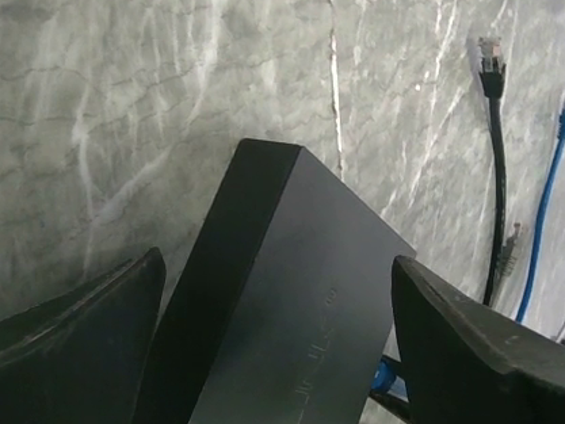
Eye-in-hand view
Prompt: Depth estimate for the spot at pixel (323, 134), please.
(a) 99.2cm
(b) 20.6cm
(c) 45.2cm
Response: (b)

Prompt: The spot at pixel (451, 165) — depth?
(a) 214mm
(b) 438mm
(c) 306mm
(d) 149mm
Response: (c)

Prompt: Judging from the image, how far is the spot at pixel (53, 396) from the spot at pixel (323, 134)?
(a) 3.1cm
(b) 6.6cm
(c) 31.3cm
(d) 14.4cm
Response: (d)

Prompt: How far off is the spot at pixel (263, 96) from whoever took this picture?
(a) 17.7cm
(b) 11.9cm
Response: (a)

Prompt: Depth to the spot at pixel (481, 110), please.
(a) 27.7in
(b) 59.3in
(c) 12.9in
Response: (c)

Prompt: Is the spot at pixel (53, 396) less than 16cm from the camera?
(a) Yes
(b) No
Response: (a)

